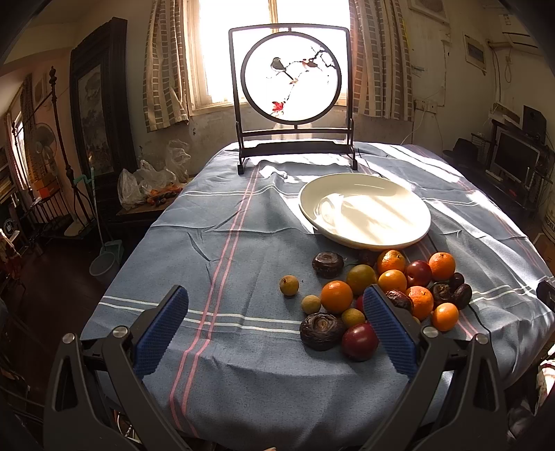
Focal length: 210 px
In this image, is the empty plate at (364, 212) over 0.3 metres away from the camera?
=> yes
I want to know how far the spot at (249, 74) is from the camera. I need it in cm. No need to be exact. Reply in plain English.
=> Looking through the camera, the spot at (249, 74) is about 48 centimetres away.
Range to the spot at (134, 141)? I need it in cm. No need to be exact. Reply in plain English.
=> Along the camera's viewing axis, the spot at (134, 141) is 126 centimetres out.
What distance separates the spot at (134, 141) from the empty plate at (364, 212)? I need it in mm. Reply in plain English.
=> The real-world distance between the spot at (134, 141) and the empty plate at (364, 212) is approximately 1631 millimetres.
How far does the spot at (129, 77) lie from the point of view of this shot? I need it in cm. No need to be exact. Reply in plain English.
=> The depth of the spot at (129, 77) is 98 centimetres.
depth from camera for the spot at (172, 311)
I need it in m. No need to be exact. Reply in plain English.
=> The spot at (172, 311) has a depth from the camera of 0.09 metres.
